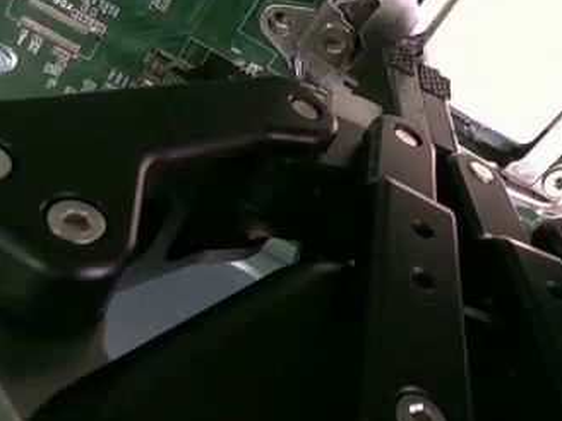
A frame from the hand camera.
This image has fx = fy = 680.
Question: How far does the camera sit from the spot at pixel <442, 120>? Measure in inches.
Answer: That's 5.4 in.

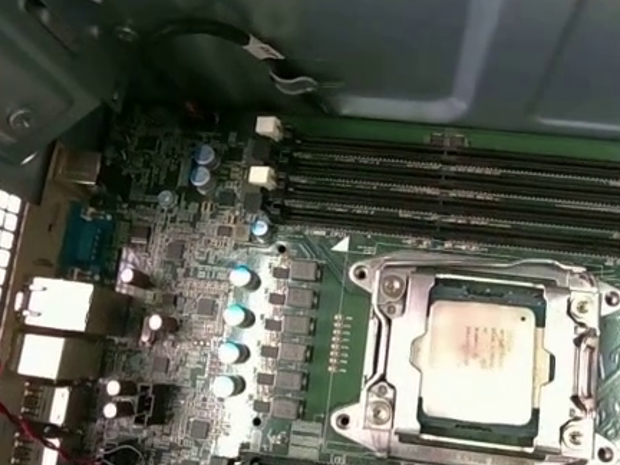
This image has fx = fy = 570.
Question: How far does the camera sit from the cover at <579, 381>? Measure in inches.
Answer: That's 7.5 in.

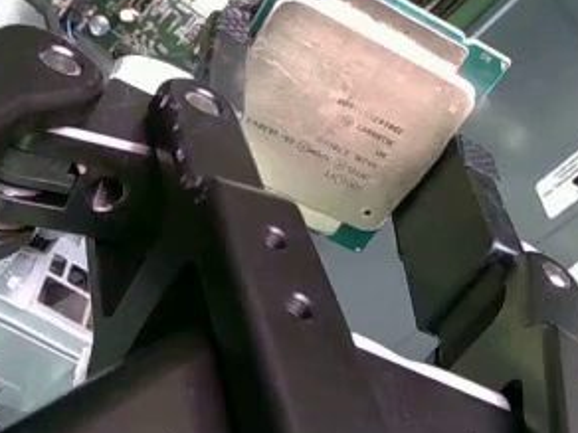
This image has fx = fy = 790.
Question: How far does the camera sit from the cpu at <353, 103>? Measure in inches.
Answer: That's 5.8 in.

